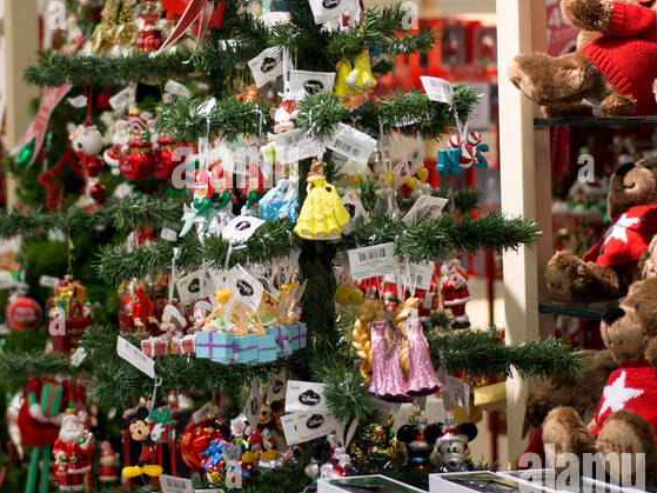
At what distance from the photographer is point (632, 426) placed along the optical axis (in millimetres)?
2254

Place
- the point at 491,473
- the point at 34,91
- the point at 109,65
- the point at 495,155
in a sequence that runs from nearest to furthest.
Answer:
the point at 491,473, the point at 109,65, the point at 34,91, the point at 495,155

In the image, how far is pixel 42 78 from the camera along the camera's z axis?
2713 millimetres

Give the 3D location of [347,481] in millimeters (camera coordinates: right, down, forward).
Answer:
(26, 327, 2194)

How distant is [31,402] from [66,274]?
0.29 meters

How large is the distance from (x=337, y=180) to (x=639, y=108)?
698 millimetres

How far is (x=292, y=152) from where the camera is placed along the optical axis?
7.74 ft

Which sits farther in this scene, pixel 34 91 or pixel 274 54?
pixel 34 91

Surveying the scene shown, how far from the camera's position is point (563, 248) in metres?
3.14

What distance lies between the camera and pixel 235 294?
2.39 metres

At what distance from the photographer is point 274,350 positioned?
2357 mm

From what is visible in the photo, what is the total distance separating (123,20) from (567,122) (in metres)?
0.85

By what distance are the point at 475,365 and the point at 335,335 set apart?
0.22 metres

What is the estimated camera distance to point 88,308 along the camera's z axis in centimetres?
310

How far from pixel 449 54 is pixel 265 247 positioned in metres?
3.65

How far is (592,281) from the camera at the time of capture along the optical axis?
2845 millimetres

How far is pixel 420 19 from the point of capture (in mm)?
5859

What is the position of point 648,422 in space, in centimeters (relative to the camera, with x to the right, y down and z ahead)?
(46, 25, 229)

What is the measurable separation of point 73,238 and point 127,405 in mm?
525

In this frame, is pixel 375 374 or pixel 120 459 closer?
pixel 375 374

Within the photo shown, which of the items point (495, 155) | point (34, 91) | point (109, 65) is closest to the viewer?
point (109, 65)

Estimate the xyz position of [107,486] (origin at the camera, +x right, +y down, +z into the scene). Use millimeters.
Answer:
(-413, 448, 2921)

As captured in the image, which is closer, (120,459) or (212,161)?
(212,161)
